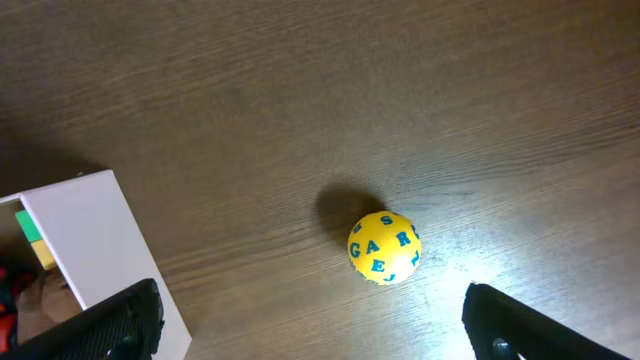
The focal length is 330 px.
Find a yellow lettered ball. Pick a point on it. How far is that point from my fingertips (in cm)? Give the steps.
Where the fingertips would meet: at (316, 298), depth: about 9.5 cm
Yellow lettered ball: at (385, 244), depth: about 26.6 cm
Forward = object depth - fingertip depth = 26.6 - 9.5 = 17.1 cm
Right of the fingertips: about 5.6 cm
Down from the fingertips: about 1.9 cm
Straight-line distance = sqrt(forward^2 + right^2 + down^2) = sqrt(17.1^2 + 5.6^2 + 1.9^2) = 18.1 cm
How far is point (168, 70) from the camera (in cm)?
28.4
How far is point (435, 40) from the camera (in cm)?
30.4
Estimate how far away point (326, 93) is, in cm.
30.1
